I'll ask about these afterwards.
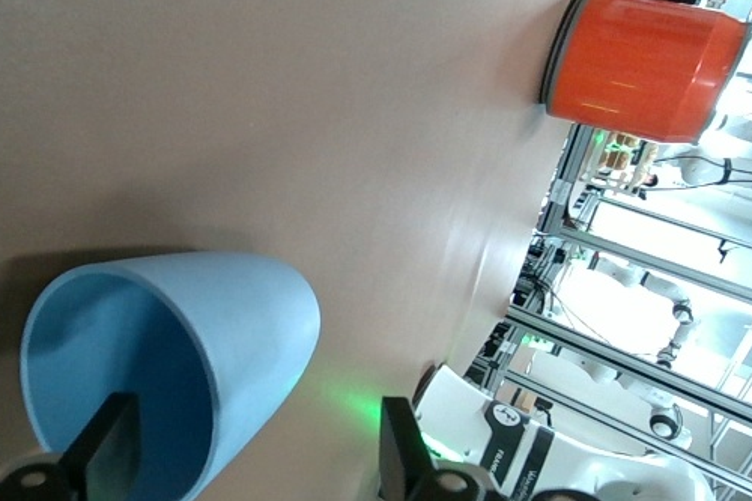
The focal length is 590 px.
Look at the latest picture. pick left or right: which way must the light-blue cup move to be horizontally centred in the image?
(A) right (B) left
A
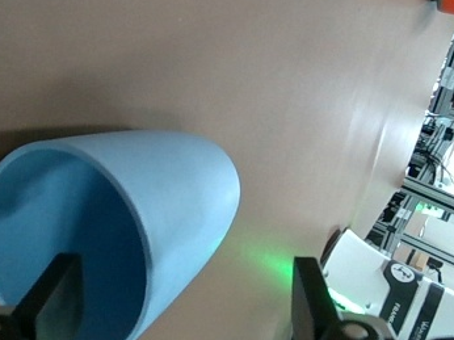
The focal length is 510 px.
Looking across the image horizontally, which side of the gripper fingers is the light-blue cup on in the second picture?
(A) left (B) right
A
